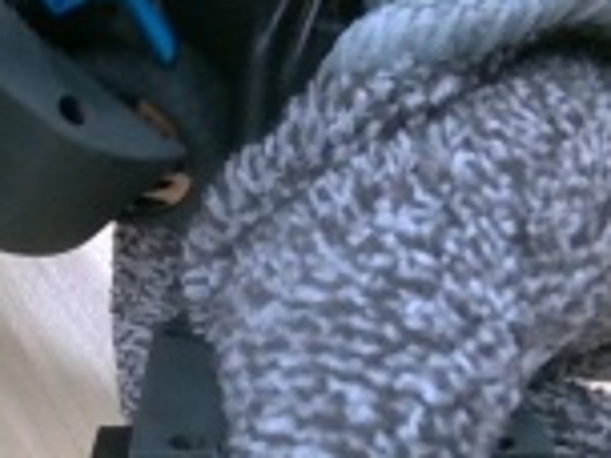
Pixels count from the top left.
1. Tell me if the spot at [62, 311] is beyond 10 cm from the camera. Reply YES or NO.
YES
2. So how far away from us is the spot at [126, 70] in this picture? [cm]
8.5 cm
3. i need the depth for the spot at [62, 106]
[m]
0.080 m
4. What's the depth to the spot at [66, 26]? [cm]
8.4 cm
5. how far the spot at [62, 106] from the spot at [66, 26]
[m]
0.009 m
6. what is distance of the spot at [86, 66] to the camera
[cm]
8.4 cm
